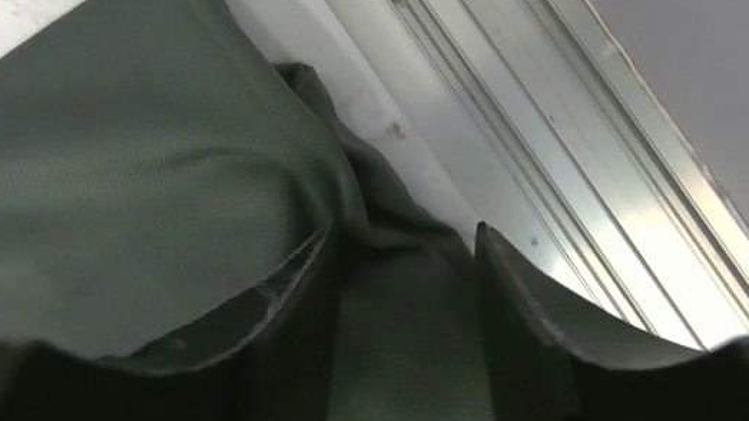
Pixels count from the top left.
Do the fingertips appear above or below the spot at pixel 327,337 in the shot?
above
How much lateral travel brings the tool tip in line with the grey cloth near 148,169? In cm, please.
7 cm left
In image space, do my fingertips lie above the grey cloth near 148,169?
no
